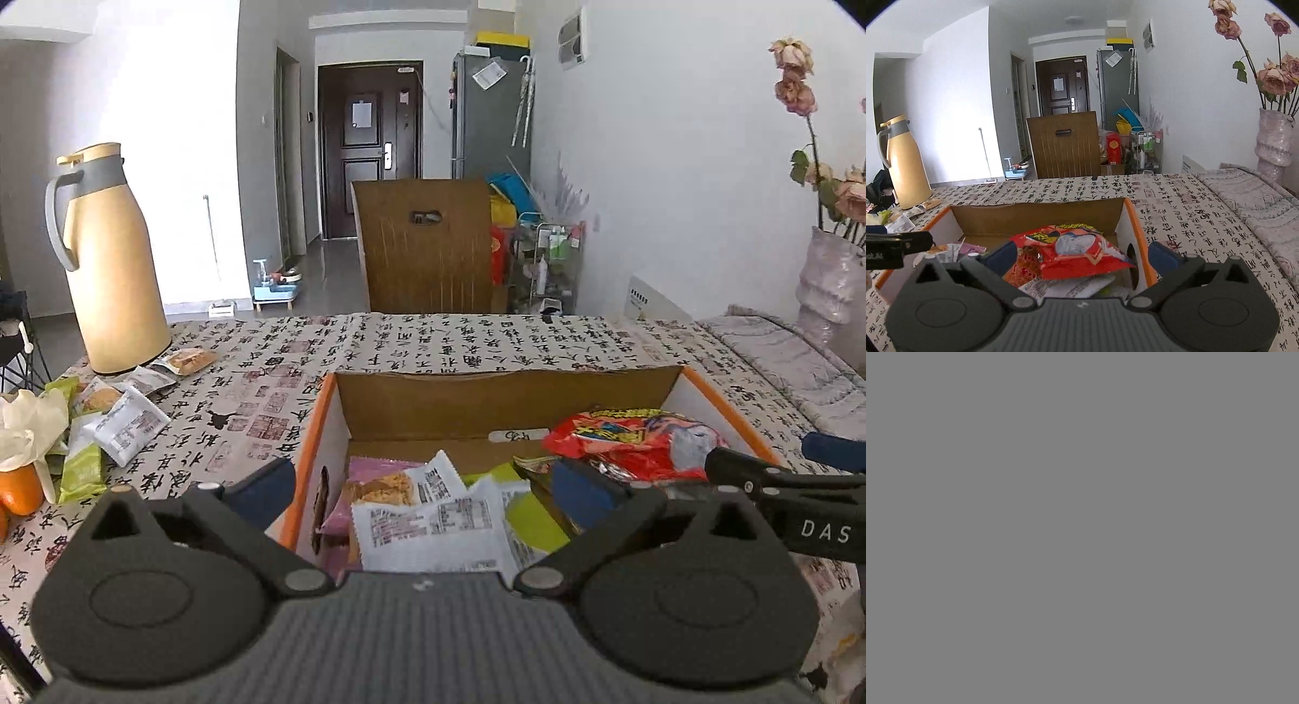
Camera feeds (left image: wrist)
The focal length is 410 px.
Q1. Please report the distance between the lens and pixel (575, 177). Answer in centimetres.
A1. 189.8

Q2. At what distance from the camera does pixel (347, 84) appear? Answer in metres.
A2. 3.701

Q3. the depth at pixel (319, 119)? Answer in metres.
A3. 3.881

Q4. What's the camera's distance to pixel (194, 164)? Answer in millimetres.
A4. 2114

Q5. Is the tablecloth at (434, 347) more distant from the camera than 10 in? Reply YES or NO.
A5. YES

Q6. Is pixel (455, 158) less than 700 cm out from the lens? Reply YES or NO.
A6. YES

